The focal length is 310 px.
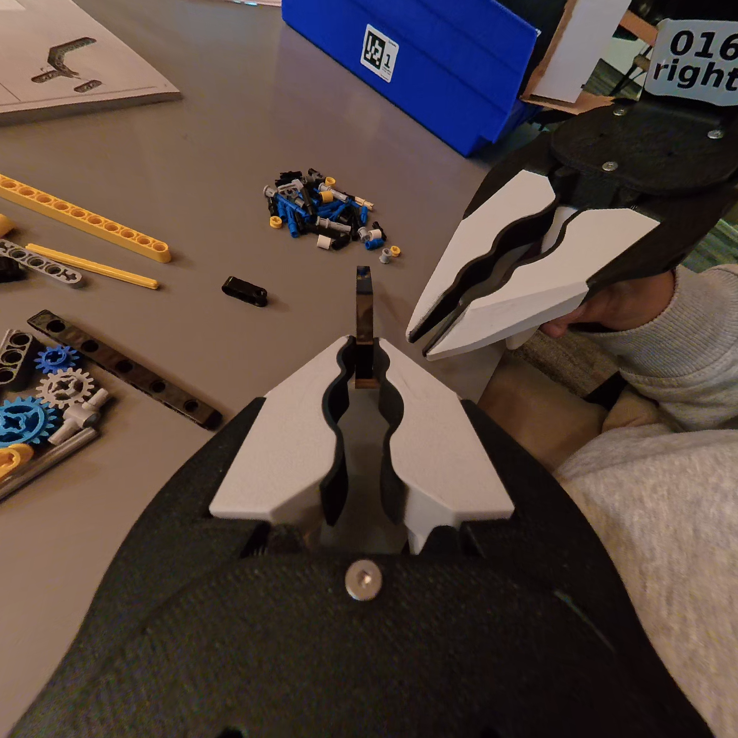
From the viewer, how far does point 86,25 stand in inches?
9.11

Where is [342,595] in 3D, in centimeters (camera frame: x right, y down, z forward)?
(-0.4, 3.5, 4.8)

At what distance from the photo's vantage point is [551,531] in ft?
0.20

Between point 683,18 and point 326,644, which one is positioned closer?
point 326,644

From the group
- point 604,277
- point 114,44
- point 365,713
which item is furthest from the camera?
point 114,44

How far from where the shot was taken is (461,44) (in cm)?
27.3

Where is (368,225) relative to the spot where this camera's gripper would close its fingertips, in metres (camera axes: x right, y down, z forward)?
(0.000, -0.095, 0.083)

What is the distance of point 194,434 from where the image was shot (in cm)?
13.4

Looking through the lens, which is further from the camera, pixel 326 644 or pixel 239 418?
pixel 239 418

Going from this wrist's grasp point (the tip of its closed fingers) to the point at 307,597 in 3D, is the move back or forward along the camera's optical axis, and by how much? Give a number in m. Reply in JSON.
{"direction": "back", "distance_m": 0.105}

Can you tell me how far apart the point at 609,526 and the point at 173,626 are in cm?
16.5

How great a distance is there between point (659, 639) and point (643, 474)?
0.245 ft

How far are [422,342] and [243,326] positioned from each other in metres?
0.11

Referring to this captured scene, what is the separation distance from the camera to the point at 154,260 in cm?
16.6

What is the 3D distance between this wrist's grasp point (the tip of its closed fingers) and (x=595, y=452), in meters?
0.16

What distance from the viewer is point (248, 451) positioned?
0.08 m

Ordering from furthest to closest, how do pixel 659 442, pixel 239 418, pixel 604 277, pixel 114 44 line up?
pixel 114 44 → pixel 659 442 → pixel 604 277 → pixel 239 418

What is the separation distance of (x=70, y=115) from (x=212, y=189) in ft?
0.31

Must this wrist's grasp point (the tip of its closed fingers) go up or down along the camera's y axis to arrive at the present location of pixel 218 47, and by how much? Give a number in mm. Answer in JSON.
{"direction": "up", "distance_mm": 278}

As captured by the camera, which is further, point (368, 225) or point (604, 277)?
point (368, 225)

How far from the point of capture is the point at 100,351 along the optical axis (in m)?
0.13

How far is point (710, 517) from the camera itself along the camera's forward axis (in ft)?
0.41

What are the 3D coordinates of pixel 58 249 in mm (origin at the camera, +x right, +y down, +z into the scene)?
(-153, -59, 152)

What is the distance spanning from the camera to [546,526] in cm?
6.2

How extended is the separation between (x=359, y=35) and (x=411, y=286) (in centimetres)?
29.9

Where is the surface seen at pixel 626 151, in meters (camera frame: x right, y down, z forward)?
(0.113, -0.096, 0.136)

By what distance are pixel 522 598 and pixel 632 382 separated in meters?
0.29
